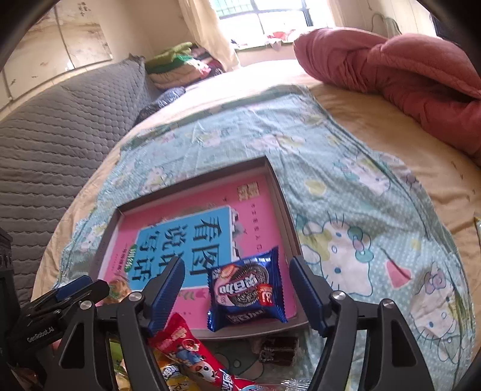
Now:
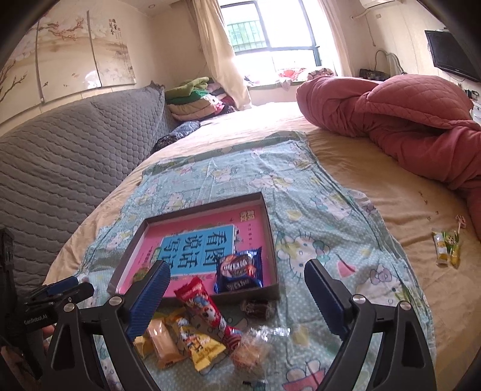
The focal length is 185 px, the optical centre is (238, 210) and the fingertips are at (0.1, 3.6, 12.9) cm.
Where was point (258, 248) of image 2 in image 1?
[272, 249]
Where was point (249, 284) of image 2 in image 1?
[263, 314]
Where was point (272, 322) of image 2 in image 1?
[300, 366]
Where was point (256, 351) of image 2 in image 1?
out of view
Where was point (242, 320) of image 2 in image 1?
[254, 363]
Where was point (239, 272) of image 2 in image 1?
[245, 297]
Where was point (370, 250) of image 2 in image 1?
[420, 240]
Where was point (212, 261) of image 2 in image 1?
[203, 268]
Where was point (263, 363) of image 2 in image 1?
out of view
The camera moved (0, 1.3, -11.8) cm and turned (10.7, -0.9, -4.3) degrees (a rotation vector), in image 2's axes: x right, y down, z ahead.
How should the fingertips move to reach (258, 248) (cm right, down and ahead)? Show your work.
Match in image 1: (272, 249)
Lens distortion: small
Without the rotation = (272, 249) rotated by (-10.7, 0.9, 4.3) degrees = (273, 290)
Parallax in y = 290 − 248 = 42 px
Pixels from centre = 290 − 210 = 80 px
Depth = (focal length × move down − pixels from centre × move ahead) ÷ parallax = (185 × 1.3 − 80 × (-11.8)) ÷ 42 = (240.5 − (-944)) ÷ 42 = 1184.5 ÷ 42 = 28.2 cm
Right of the camera = (x − centre x) × depth ÷ focal length = (258 − 238) × 28.2 ÷ 185 = 3.0 cm
Down from the camera = (y − centre y) × depth ÷ focal length = (248 − 210) × 28.2 ÷ 185 = 5.8 cm
Offset = (right, down, depth) − fingertips = (3.0, 5.8, 28.2) − (0.1, 3.6, 12.9) = (2.9, 2.2, 15.3) cm
Between the fingers? no
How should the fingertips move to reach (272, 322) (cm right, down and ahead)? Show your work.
Match in image 1: (300, 366)
Lens distortion: too large to triangulate
Estimated depth ≈ 19.8 cm
Right of the camera ≈ 4.2 cm
Down from the camera ≈ 13.9 cm
Offset = (right, down, depth) − fingertips = (4.2, 13.9, 19.8) − (0.1, 3.6, 12.9) = (4.1, 10.3, 6.9) cm
Between the fingers? no
